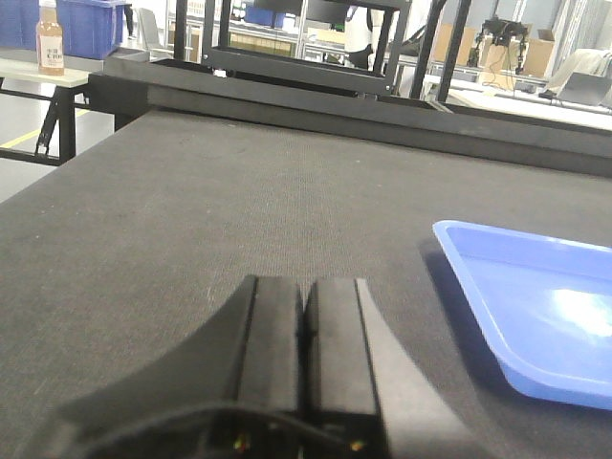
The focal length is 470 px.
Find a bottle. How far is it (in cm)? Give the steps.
Pixel: (50, 37)
Opposite edges: (37, 41), (62, 39)
Apparent size = sqrt((62 - 37)^2 + (41 - 39)^2) = 25 px
True size ≈ 7.5 cm
Depth = focal length * true size / apparent size = 470 * 7.5 / 25 = 141.0 cm
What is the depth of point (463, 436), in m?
0.066
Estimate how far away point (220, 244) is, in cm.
46.3
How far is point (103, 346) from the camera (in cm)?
30.2
